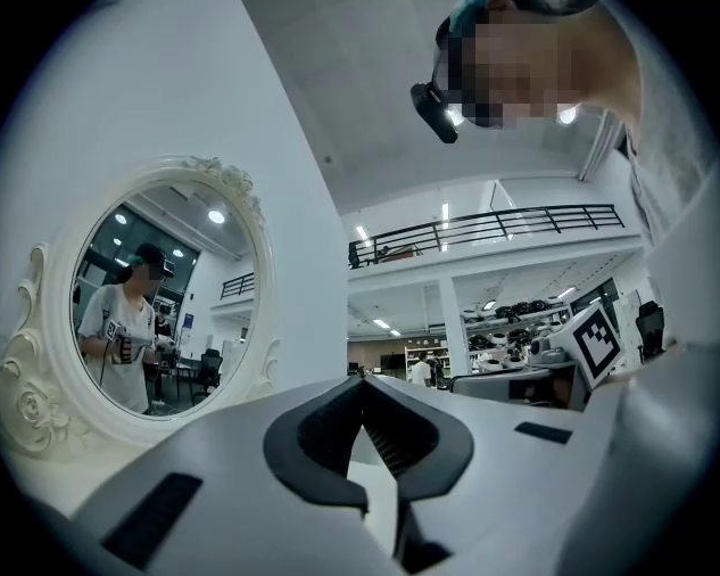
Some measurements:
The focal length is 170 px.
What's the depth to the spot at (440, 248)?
Roughly 3.03 meters.
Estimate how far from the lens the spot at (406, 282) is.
Roughly 2.89 meters.
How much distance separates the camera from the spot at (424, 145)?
Roughly 3.21 meters.
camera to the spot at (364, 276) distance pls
Roughly 3.17 meters.
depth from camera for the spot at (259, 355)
Roughly 0.42 meters.
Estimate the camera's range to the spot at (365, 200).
Roughly 4.34 meters.
